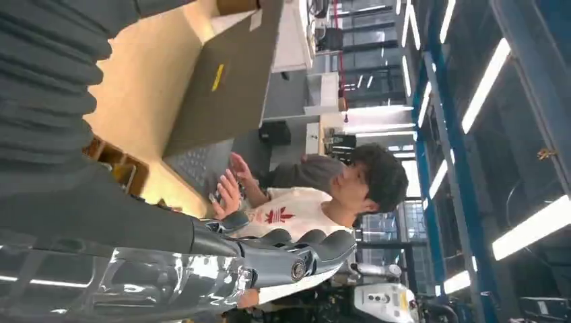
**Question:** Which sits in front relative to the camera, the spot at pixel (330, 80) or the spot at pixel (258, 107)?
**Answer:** spot at pixel (258, 107)

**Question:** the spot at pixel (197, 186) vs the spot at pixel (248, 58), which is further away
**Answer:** spot at pixel (197, 186)

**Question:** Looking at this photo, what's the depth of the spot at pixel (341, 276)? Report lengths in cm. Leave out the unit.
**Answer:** 200

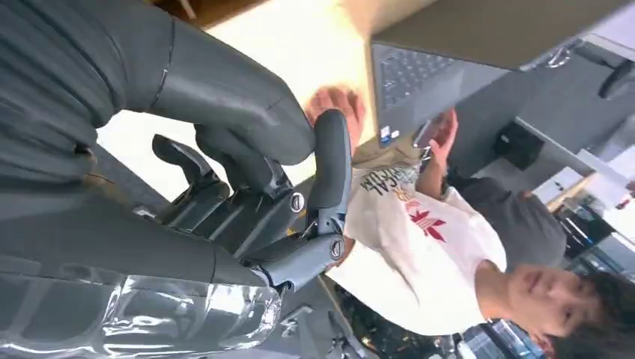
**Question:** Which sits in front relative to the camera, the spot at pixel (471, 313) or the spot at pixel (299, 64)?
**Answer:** spot at pixel (299, 64)

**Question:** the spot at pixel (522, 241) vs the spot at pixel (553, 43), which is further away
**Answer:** spot at pixel (522, 241)

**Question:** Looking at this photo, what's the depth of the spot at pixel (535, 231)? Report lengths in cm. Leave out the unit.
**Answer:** 154

